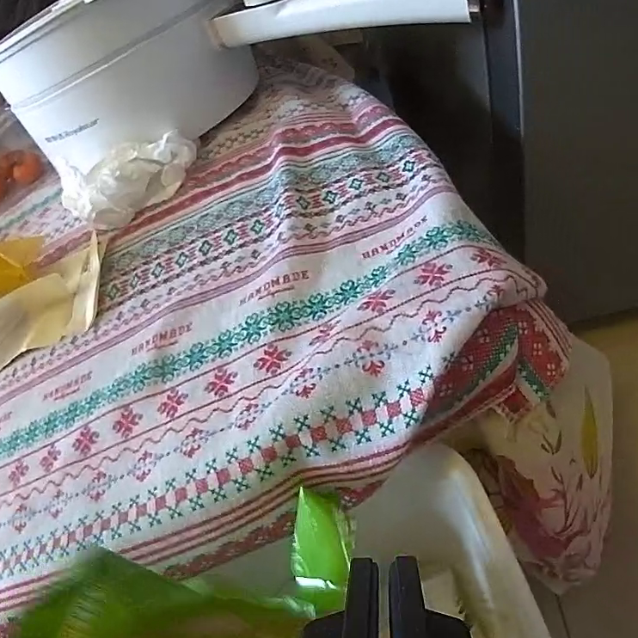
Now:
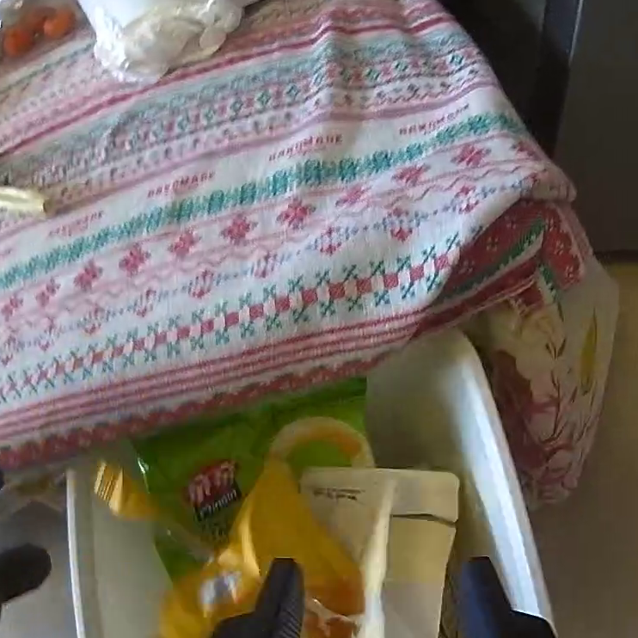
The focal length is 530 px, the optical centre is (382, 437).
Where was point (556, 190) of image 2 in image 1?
[524, 292]
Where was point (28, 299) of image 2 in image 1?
[33, 465]
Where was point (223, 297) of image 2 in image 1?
[212, 454]
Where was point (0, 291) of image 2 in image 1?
[5, 456]
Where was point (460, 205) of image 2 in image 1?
[428, 332]
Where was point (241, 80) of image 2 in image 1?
[205, 219]
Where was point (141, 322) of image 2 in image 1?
[141, 486]
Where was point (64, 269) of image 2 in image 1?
[63, 434]
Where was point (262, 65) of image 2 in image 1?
[224, 200]
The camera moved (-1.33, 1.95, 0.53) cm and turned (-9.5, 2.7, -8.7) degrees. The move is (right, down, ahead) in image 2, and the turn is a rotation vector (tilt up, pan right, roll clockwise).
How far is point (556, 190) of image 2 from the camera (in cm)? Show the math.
Same point in image 1: (524, 292)
Lens distortion: too large to triangulate
Depth ≈ 21.2 cm
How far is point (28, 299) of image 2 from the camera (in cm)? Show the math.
Same point in image 1: (33, 465)
Lens distortion: too large to triangulate
Depth ≈ 23.4 cm
